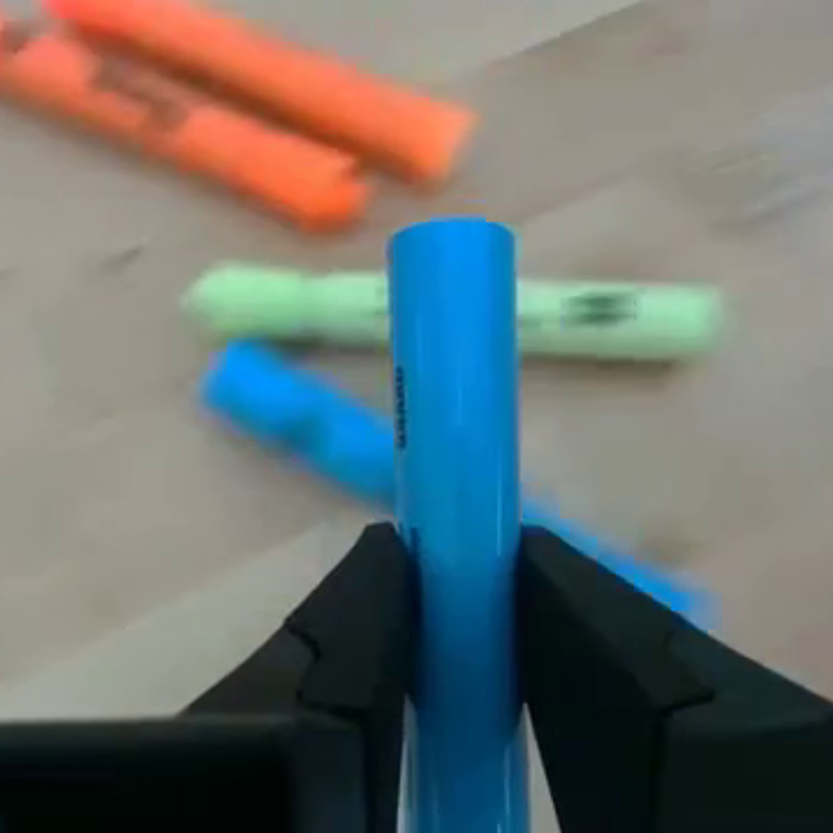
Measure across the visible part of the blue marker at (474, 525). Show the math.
Actual size: about 1.6 cm
Edges: (397, 527), (519, 524)
Size in pixels = sqrt((519 - 397)^2 + (527 - 524)^2) = 122 px
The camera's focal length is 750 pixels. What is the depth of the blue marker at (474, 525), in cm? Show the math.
Depth = focal length * actual size / size in pixels = 750 * 1.6 / 122 = 9.8 cm
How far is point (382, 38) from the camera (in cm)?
21.5
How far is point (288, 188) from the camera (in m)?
0.18
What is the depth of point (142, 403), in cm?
18.5
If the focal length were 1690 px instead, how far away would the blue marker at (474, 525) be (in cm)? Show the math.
Depth = focal length * actual size / size in pixels = 1690 * 1.6 / 122 = 22.2 cm
